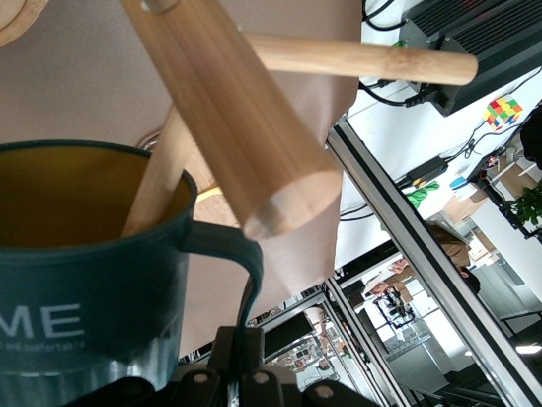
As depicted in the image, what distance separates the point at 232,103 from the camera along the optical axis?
0.079m

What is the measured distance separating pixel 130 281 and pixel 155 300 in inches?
0.56

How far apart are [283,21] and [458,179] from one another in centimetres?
117.7

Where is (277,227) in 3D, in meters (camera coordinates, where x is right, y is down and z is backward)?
(0.001, 0.005, -0.081)

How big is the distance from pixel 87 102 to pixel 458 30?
45.0 centimetres

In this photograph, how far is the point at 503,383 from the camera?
474 millimetres

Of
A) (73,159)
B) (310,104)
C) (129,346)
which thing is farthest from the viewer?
(310,104)

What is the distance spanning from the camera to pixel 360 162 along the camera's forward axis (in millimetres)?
616

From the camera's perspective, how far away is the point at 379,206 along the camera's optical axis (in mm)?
588

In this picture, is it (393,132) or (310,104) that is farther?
(393,132)

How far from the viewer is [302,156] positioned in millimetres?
74

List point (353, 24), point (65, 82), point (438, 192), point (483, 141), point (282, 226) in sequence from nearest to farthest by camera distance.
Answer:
point (282, 226), point (65, 82), point (353, 24), point (483, 141), point (438, 192)

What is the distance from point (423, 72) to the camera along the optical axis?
0.126 metres

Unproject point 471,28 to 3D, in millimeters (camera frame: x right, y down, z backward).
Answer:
(251, -220, -490)

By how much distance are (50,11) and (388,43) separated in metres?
0.444

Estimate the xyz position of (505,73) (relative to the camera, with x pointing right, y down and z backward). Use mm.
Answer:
(331, -183, -549)

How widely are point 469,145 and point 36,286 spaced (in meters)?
1.274

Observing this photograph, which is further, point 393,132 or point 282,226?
point 393,132

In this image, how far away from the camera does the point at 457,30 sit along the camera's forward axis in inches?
19.36

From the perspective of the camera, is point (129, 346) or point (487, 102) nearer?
point (129, 346)

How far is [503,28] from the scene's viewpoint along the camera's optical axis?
486 mm

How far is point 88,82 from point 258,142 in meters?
0.355

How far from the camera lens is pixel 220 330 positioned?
152mm
